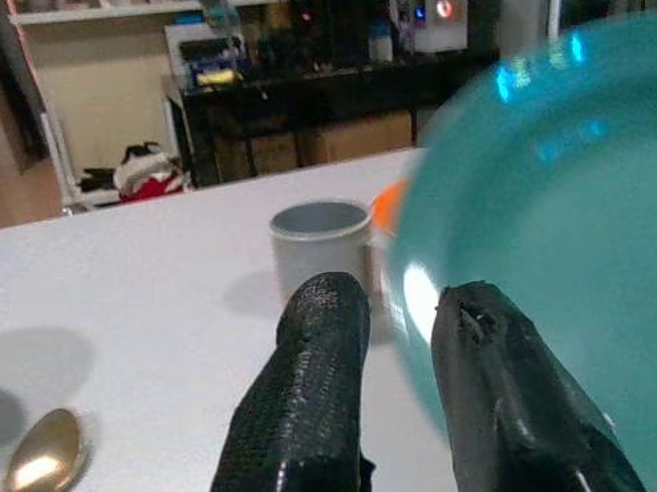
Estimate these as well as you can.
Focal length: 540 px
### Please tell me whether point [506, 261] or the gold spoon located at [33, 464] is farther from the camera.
the gold spoon located at [33, 464]

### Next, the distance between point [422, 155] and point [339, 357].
0.159m

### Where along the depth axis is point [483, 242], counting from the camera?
0.210m

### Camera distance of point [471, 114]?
0.216m

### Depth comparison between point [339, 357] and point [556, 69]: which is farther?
point [556, 69]

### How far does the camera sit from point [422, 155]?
0.219m

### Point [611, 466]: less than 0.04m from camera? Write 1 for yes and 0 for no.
0

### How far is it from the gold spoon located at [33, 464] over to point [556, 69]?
0.323m

